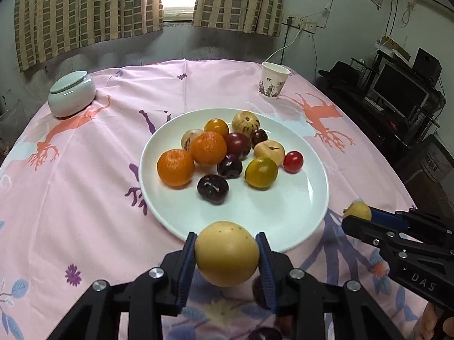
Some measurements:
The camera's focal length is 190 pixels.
Suppose a robot drags the lidded pale green jar a little to the right. Relative to the image, is that toward the centre or away from the centre?
=> toward the centre
If a laser dot intended for the lidded pale green jar fell on the paper cup, would the dot be off to the left or right of where it should be?
=> right
A rope from the camera is just long enough to reach the lidded pale green jar. Would it reach the large pale yellow fruit at 226,254 too?
=> yes
